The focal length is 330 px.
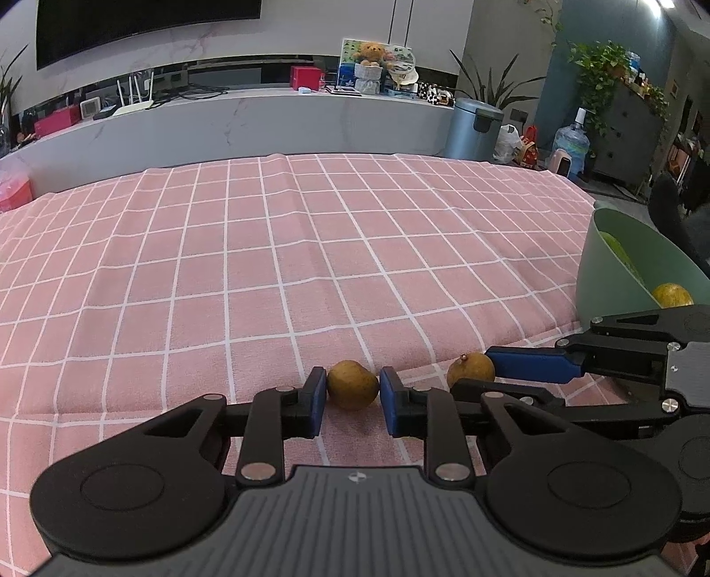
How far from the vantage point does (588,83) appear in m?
1.630

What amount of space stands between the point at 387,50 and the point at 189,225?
5.582 ft

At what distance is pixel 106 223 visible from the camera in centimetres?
26.5

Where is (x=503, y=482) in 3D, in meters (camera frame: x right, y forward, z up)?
(0.028, 0.051, -0.035)

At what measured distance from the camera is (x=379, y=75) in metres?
1.421

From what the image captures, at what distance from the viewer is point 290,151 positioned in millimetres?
1467

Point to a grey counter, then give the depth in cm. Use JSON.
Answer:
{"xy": [266, 120], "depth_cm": 131.7}

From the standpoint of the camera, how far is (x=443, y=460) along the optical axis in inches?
2.45

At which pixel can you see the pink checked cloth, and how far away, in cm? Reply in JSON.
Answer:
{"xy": [311, 249], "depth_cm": 26.5}

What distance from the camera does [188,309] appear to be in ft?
0.661

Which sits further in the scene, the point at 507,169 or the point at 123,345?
the point at 507,169

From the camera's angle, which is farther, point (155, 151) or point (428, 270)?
point (155, 151)

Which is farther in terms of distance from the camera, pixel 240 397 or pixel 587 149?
pixel 587 149

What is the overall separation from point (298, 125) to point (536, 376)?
1.532m

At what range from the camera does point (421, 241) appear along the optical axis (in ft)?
0.963

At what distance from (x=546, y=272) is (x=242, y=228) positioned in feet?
0.948

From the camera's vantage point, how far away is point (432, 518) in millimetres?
47

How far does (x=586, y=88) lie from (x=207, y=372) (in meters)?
2.875

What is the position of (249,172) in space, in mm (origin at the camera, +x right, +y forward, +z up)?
(-128, 364, 149)
